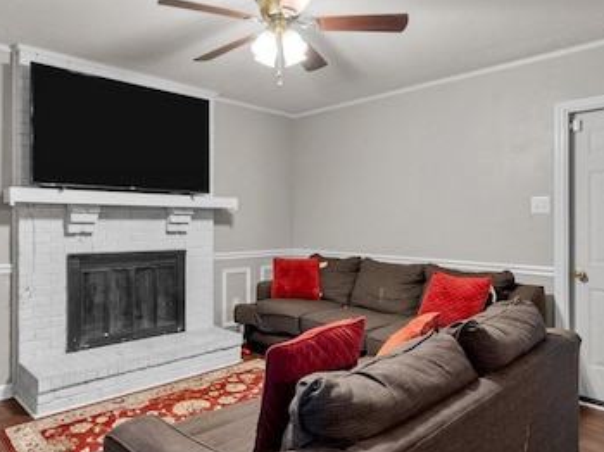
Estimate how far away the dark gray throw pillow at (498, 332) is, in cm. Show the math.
Endpoints: (464, 354), (540, 313)
Physical size ≈ 26.7 cm
Size in pixels = √((540 − 464)² + (354 − 313)²) = 86 px
Focal length ≈ 480 px
Depth = focal length × physical size / size in pixels = 480 × 26.7 / 86 = 149.0 cm
